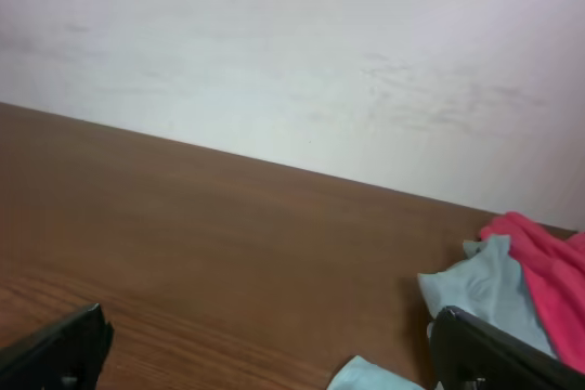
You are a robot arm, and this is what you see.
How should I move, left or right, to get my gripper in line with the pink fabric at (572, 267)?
Right, as far as I can tell.
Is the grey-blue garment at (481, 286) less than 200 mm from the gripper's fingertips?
No
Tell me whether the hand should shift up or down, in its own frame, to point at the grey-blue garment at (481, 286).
Shift down.
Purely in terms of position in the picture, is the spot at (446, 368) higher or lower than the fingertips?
In the picture, the spot at (446, 368) appears lower than the fingertips.
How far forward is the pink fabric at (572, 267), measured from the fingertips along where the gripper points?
It's 247 mm.
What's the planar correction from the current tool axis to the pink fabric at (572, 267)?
Go 332 mm to the right and 161 mm down.
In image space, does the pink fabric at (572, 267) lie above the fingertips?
Yes.
